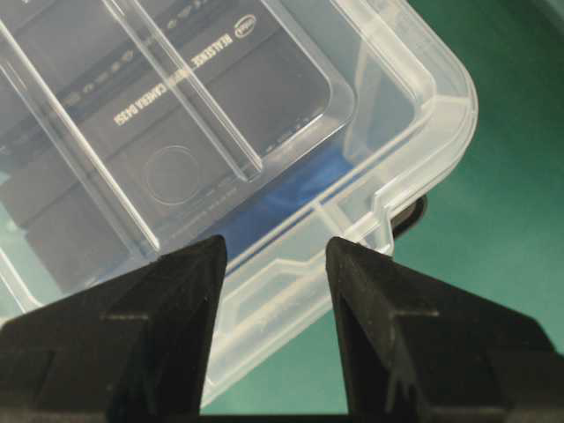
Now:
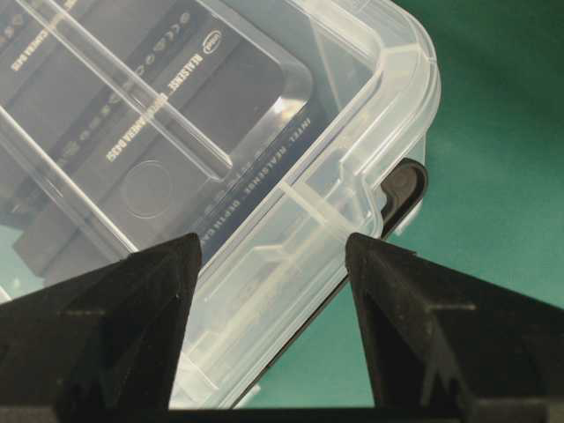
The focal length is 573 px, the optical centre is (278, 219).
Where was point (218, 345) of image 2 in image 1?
[228, 341]
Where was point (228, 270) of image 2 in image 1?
[251, 274]
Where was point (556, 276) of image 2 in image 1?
[503, 301]
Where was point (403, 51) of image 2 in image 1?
[453, 101]
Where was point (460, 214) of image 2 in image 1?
[432, 229]
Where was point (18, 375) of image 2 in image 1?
on the gripper
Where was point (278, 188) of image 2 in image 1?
[310, 205]
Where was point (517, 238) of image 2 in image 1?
[478, 261]
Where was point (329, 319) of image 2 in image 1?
hidden
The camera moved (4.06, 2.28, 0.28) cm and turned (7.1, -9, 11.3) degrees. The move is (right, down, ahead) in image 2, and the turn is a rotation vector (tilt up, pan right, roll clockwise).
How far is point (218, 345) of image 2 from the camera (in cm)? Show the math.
Match in image 1: (228, 341)
Lens distortion: small
With the camera's turn undone = (228, 341) rotated by (-7.1, 9, -11.3) degrees = (351, 416)
Shift in x = 351 - 218 = 133 px
Pixels from centre = 351 - 278 = 73 px
Depth = (focal length * move right - pixels from centre * move ahead) / shift = (573 * 4.06 - 73 * 0.28) / 133 = (2326.38 - 20.44) / 133 = 2305.94 / 133 = 17.3 cm
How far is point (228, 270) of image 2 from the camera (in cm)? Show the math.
Match in image 1: (251, 274)
Lens distortion: small
With the camera's turn undone = (251, 274) rotated by (-7.1, 9, -11.3) degrees = (360, 343)
Shift in x = 360 - 228 = 132 px
Pixels from centre = 360 - 278 = 82 px
Depth = (focal length * move right - pixels from centre * move ahead) / shift = (573 * 4.06 - 82 * 0.28) / 132 = (2326.38 - 22.96) / 132 = 2303.42 / 132 = 17.5 cm
